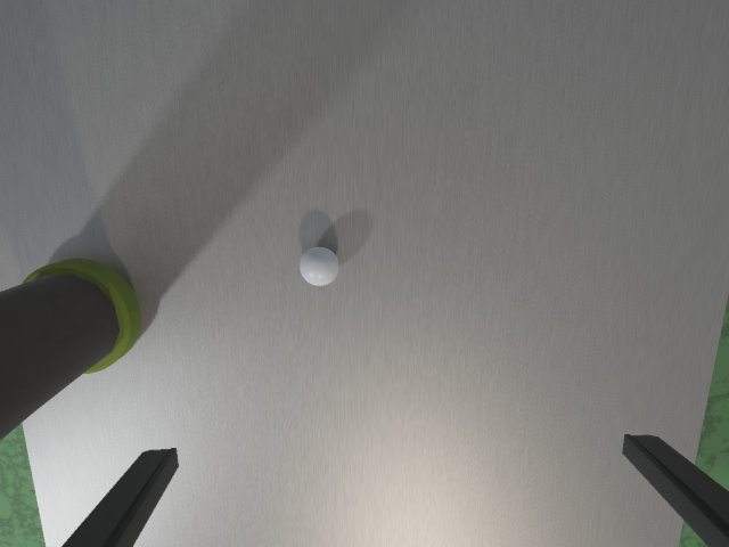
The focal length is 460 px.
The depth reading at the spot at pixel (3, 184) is 34.8 centimetres.
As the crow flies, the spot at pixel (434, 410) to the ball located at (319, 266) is 15.9 centimetres.
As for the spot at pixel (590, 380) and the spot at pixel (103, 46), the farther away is the spot at pixel (590, 380).
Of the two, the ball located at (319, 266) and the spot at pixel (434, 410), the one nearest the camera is the ball located at (319, 266).
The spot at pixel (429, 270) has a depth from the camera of 35.4 centimetres.
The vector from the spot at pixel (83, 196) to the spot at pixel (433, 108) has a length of 26.8 centimetres.
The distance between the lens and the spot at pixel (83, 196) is 34.8 centimetres.
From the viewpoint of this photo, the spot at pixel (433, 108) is 32.6 centimetres away.
